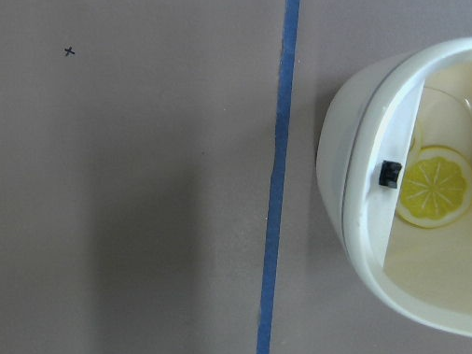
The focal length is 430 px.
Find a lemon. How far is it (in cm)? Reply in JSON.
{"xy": [437, 188], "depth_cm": 31.7}
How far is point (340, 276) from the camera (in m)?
0.336
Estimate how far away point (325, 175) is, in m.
0.257
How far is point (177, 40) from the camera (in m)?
0.325
